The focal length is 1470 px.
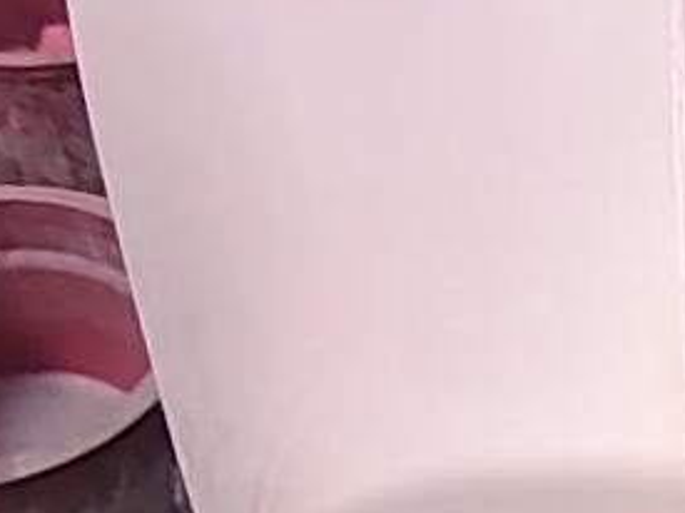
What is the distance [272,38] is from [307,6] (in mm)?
22

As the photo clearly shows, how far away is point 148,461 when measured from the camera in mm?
913

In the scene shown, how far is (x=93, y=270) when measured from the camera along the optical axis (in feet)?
3.312

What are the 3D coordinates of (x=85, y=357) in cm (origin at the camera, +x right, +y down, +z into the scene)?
(-17.8, 7.1, 104.6)

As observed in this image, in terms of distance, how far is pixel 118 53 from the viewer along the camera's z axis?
1.642ft

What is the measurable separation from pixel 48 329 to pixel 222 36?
1.979 feet

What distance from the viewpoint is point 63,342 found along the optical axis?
1043 mm

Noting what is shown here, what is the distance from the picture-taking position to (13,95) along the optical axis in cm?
113.6

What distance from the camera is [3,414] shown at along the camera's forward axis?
3.548ft

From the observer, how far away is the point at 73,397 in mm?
1067

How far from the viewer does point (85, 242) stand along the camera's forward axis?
1.003 metres

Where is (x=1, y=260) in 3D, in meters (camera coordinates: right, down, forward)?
(-0.226, 0.003, 1.006)

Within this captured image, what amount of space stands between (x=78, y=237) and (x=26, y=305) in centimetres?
6.4

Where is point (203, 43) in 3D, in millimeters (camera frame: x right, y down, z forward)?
(-44, -68, 475)

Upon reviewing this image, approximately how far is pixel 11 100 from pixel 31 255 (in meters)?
0.184

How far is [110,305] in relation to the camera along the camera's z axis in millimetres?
1021
